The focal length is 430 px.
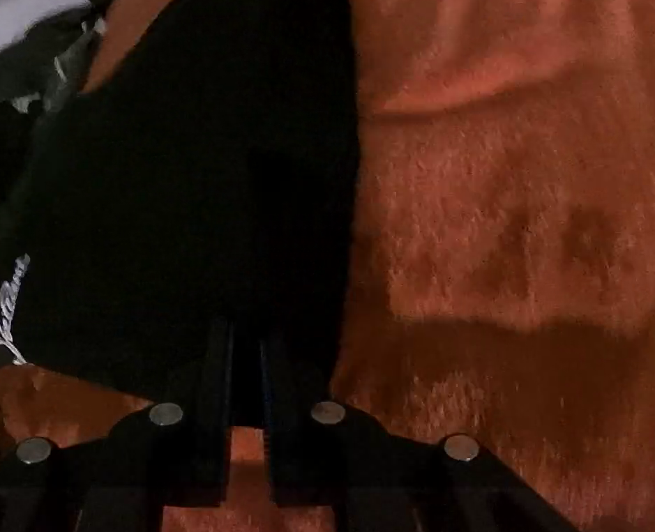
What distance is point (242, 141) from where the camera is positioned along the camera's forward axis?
0.161 m

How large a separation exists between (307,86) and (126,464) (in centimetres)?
15.2

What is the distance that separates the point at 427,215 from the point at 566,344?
62mm

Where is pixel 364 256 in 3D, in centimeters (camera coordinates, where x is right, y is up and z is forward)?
(1.3, 0.3, 15.0)

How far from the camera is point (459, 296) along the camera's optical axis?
125 millimetres

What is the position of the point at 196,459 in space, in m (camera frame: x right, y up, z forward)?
(-0.023, -0.038, 0.074)

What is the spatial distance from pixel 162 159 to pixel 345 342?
11.6cm

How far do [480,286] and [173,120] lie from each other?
0.155 meters

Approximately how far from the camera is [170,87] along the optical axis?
197 millimetres

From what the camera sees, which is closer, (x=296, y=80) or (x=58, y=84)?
(x=296, y=80)

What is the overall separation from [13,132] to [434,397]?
2.853 ft

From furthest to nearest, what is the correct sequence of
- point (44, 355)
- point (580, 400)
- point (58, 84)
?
point (58, 84) > point (44, 355) > point (580, 400)

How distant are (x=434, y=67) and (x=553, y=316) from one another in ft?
0.331

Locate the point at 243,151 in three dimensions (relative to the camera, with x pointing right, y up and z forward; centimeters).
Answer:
(-3.2, 4.4, 15.9)

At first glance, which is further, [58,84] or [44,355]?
[58,84]

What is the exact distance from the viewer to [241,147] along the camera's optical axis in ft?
0.525

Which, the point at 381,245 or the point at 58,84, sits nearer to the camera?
the point at 381,245

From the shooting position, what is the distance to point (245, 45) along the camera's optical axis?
17.7cm

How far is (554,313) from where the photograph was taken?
0.105 meters

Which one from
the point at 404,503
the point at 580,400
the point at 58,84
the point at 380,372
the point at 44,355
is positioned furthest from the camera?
the point at 58,84

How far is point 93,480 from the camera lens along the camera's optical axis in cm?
5.9

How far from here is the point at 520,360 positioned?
0.108 m

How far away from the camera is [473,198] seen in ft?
0.425
